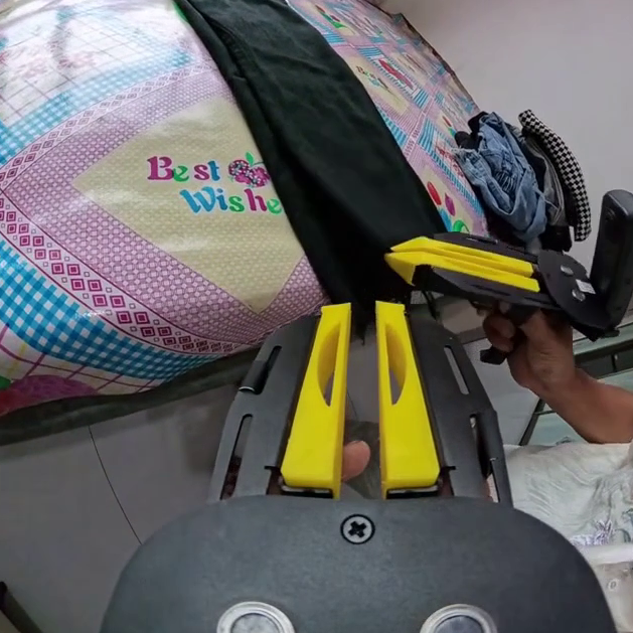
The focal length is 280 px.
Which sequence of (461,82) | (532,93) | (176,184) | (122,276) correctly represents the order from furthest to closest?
1. (461,82)
2. (532,93)
3. (176,184)
4. (122,276)

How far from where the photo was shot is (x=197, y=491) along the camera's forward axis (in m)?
0.747

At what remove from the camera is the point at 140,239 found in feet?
0.542

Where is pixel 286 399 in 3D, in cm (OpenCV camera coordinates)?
(-0.9, 2.4, 8.3)

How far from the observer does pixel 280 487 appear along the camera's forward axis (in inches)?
2.57

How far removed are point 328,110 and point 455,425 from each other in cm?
36.5

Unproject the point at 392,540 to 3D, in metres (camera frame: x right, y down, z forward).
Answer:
(0.013, 0.043, 0.043)

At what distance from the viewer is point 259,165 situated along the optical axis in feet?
0.769

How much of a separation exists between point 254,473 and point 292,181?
0.236 m

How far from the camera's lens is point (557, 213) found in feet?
2.056

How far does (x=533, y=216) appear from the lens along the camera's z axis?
0.569m

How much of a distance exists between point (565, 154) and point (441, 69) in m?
1.099

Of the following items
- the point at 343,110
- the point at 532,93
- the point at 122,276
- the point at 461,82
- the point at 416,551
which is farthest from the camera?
the point at 461,82

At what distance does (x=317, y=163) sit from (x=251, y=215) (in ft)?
0.312

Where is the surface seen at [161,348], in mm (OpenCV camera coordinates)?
(-105, 21, 178)

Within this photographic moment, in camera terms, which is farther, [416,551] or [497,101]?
[497,101]

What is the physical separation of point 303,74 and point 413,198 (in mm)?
227

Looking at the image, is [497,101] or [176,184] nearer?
[176,184]

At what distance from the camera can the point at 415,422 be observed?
0.236 feet

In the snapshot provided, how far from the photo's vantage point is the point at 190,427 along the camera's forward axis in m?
0.807

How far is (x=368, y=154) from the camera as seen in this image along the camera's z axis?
307mm
